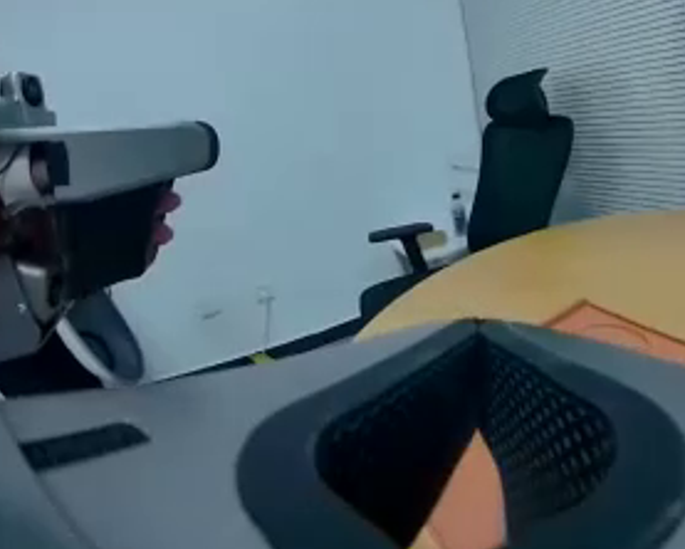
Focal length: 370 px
1. Distance of the point at (228, 43) relative to the lid at (678, 352)?
approx 1.90 metres
2. What is the depth value of the lid at (678, 352)?
Somewhere near 0.25 metres.
3. Checking: how far is the point at (396, 48) from my camera right now?
Maybe 1.66 metres.
4. how far away is the point at (619, 184) from the point at (555, 189)
Roughly 0.29 metres in a straight line.
5. Distance of the point at (619, 184) from the lens?
Roughly 0.97 metres from the viewpoint.
6. depth of the point at (555, 189)
Its depth is about 0.94 metres.
7. Is the point at (396, 268) more remote from the camera than the point at (228, 43)? Answer yes or no.
Yes
8. Let me check the distance from the point at (159, 55) to the point at (396, 268).
About 1.55 metres, straight-line.
